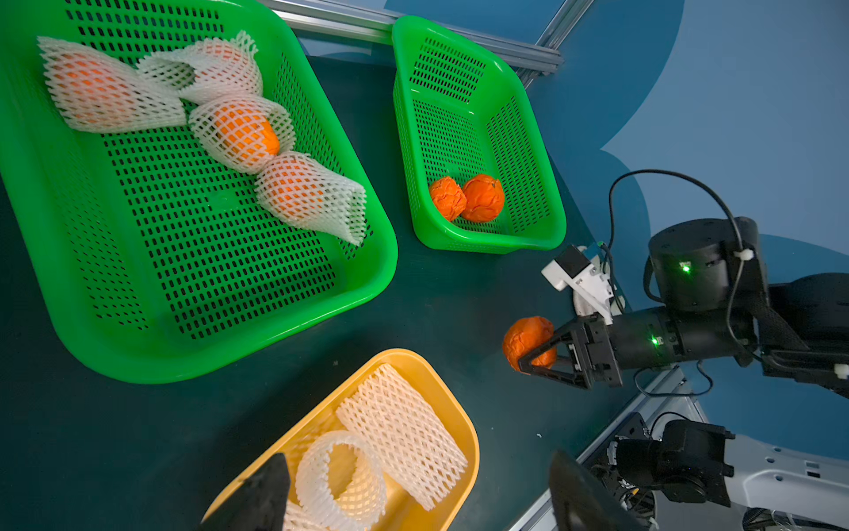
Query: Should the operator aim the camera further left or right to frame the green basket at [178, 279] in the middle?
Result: Left.
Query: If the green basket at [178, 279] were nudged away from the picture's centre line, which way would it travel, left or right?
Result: Left.
